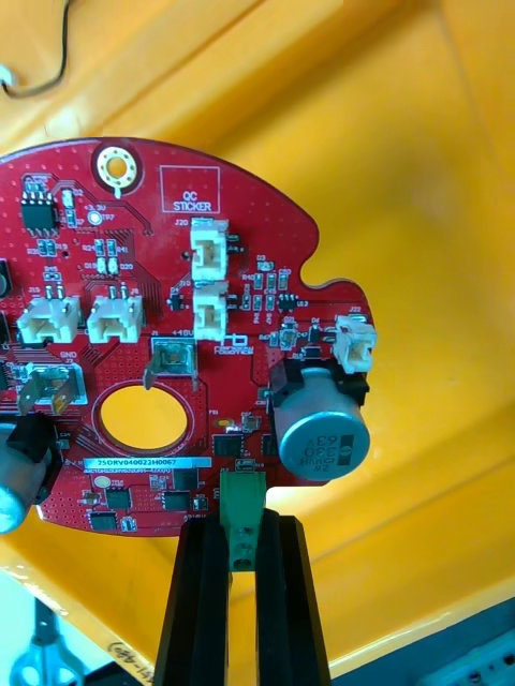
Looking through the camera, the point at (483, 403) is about 26.1 cm away.
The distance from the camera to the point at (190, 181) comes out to 7.7 cm.
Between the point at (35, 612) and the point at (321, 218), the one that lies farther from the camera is the point at (35, 612).
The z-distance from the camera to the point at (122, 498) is 10.8 cm.
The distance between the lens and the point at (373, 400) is 25.8 cm.
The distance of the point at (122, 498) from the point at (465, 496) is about 25.4 cm.
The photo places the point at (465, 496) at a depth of 27.8 cm.
